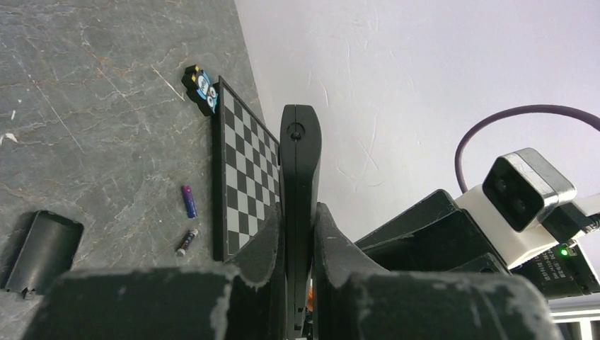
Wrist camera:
Operator: Is the surface at column 231, row 110 less than 0.7m from the camera? Return a boolean.
Robot: true
Operator: The surface at column 366, row 214 is how far from the camera?
Robot: 0.811m
Operator: How far is the surface at column 306, row 240 from where the picture was taken?
Robot: 0.111m
Operator: Looking at this photo, what's the depth of the surface at column 412, row 324?
Robot: 0.035m
